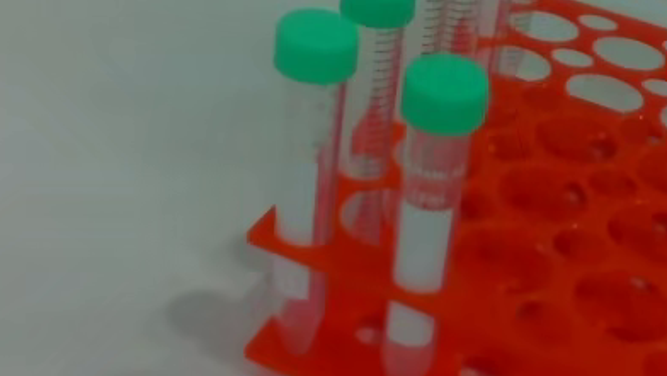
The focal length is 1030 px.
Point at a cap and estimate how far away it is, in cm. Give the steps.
Position in the image: (315, 38)
Edge pixels: (277, 43), (356, 50)
Size in the image = √((356 − 277)² + (50 − 43)²) = 79 px
Physical size ≈ 1.9 cm
Depth = focal length × physical size / size in the image = 1030 × 1.9 / 79 = 24.8 cm
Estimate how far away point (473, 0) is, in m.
0.360
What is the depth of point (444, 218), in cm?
26.4
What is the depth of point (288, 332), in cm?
31.2
